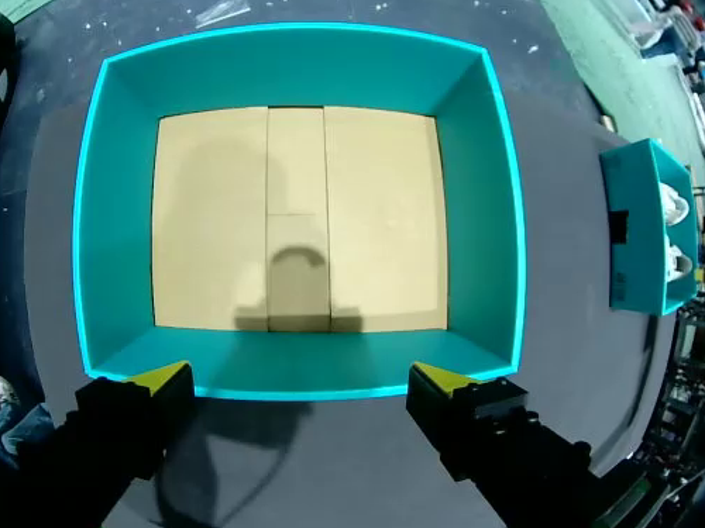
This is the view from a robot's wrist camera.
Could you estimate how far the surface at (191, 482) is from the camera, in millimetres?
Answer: It's 308mm away.
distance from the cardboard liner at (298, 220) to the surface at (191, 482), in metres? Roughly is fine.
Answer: I get 0.42m.
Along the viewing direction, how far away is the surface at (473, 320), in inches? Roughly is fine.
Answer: About 12in.
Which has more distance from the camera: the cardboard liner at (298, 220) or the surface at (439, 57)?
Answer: The cardboard liner at (298, 220) is deeper.
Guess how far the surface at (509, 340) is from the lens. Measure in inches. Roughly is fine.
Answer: Around 9in.
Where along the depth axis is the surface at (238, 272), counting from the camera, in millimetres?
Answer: About 313mm from the camera.
